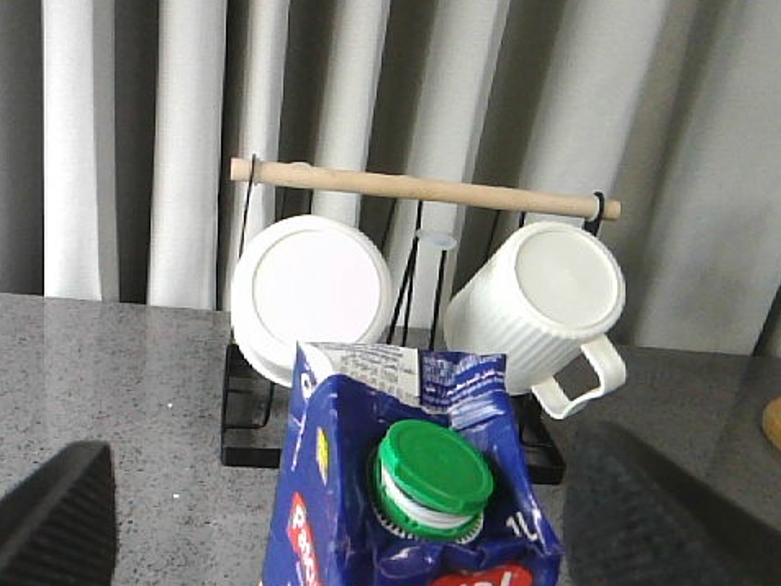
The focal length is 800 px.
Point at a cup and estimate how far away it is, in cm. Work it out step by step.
Location: (542, 303)
Opposite edges: (484, 264), (624, 370)
Span in the image = √((624 - 484)² + (370 - 264)²) = 176 px
True span ≈ 9.8 cm
Depth = focal length · true span / span in the image = 800 · 9.8 / 176 = 44.5 cm
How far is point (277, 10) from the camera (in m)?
0.59
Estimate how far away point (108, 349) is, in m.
0.61
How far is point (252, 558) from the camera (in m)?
0.43
